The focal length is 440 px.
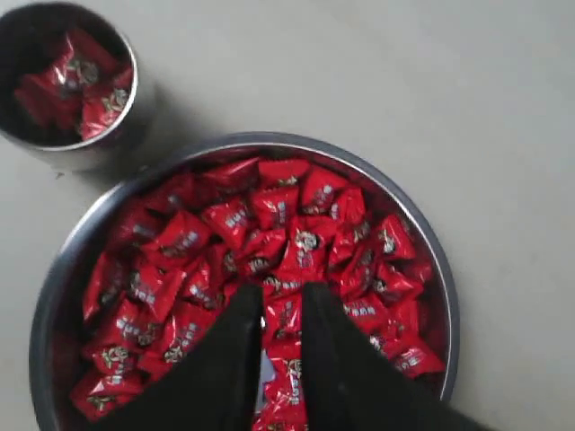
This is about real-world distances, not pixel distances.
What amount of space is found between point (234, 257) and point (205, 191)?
0.134 feet

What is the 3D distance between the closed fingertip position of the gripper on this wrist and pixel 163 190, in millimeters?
137

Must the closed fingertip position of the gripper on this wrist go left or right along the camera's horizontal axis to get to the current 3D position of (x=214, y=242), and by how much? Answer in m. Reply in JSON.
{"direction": "left", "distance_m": 0.040}

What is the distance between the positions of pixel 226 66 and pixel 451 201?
6.96 inches

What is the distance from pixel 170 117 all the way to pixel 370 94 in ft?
0.433

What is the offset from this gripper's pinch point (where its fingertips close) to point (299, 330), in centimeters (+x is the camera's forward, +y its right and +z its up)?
(13.3, 0.8, -4.5)

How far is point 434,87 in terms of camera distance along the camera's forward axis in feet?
1.015

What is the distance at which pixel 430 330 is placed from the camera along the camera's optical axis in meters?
0.275

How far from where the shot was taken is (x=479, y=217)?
313 mm

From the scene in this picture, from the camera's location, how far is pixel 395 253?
0.274 meters

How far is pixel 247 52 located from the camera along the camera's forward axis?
0.921 feet

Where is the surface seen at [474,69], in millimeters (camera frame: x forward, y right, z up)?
(317, 134, 90)

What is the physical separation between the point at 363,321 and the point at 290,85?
15.3 centimetres

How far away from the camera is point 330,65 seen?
0.293 metres

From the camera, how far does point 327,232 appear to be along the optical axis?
0.255 meters

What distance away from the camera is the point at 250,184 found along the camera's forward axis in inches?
10.31

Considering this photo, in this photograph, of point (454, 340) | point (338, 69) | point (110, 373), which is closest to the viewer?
point (110, 373)

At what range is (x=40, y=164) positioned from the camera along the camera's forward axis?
0.253m

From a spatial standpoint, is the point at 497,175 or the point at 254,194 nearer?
the point at 254,194

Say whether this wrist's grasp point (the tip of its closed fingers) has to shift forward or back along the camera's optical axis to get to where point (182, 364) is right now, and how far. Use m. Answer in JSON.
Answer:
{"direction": "back", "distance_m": 0.042}

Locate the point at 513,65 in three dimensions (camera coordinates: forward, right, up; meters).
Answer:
(0.324, 0.165, 0.095)

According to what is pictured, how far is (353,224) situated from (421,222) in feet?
0.142

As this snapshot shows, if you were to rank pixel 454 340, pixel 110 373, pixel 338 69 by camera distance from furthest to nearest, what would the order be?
pixel 338 69
pixel 454 340
pixel 110 373

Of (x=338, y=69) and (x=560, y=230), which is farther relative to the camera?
(x=560, y=230)

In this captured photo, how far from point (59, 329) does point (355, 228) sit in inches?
6.43

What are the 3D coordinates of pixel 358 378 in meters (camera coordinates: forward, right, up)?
(0.073, 0.012, -0.030)
